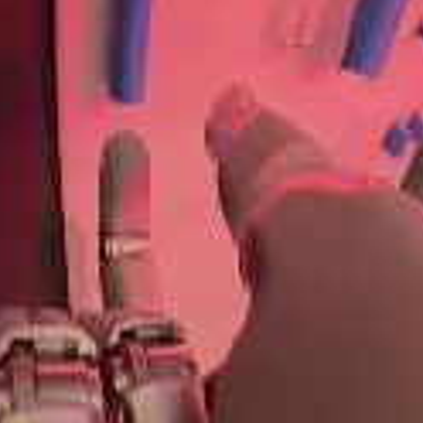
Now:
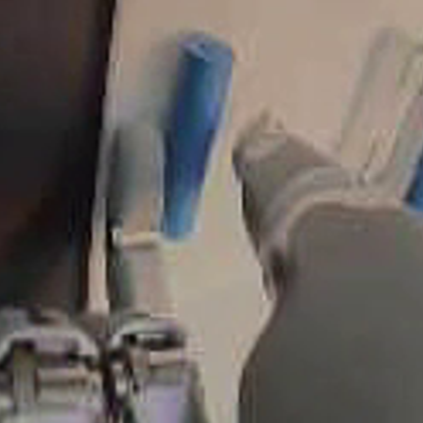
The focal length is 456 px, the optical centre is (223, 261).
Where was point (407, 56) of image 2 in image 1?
out of view
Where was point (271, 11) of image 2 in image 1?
out of view
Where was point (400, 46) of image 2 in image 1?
out of view
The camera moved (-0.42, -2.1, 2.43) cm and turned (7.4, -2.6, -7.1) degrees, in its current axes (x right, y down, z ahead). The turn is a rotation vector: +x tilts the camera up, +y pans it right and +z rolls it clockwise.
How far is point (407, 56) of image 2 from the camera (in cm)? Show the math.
Same point in image 1: out of view, so can't triangulate
Estimated depth ≈ 16.5 cm
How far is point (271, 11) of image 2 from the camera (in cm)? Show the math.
Same point in image 1: out of view, so can't triangulate
Estimated depth ≈ 13.0 cm
